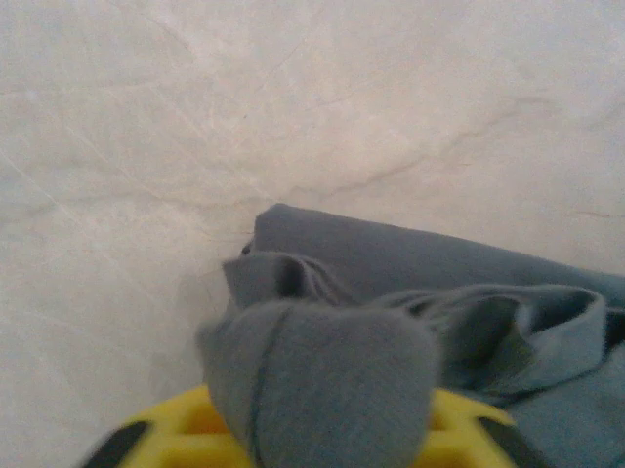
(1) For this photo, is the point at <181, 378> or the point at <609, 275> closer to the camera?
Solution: Going with the point at <181, 378>.
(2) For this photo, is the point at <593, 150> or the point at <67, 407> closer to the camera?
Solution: Going with the point at <67, 407>.
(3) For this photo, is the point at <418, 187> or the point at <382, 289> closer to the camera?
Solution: Going with the point at <382, 289>.
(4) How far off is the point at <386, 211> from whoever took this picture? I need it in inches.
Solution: It's about 6.4 in away.
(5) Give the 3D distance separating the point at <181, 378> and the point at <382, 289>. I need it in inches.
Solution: I get 3.2 in.
